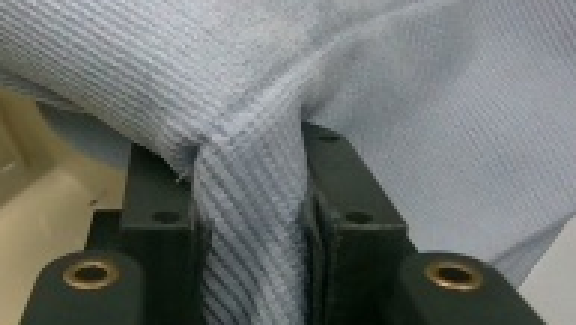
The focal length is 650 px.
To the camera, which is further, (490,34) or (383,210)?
(490,34)

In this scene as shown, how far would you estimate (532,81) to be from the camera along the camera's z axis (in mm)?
173

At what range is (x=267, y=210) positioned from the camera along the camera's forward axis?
3.67 inches

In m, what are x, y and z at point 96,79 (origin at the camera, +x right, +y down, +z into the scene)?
(-0.029, -0.013, 0.096)

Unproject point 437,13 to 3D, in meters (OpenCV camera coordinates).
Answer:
(0.034, -0.034, 0.159)

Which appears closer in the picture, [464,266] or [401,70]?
[464,266]

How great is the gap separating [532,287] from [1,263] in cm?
21.5

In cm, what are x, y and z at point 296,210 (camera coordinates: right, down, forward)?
(0.1, 0.7, 9.5)

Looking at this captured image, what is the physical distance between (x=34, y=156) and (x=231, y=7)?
0.229m

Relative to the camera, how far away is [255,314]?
3.57 inches

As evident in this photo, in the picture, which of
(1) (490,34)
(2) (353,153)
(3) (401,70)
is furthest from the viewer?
(1) (490,34)

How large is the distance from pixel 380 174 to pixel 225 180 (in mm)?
57

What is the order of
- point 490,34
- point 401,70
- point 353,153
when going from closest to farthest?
point 353,153 < point 401,70 < point 490,34

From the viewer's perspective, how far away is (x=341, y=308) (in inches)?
3.38

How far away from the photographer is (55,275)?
0.073 m

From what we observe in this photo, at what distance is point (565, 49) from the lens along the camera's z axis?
0.179 metres

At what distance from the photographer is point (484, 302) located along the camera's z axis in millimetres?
74

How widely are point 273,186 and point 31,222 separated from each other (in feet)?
0.729

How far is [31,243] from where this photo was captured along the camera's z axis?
0.276 meters

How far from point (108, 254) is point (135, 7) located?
4.0cm

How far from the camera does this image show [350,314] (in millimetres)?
86

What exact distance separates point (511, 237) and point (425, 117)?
3.3cm
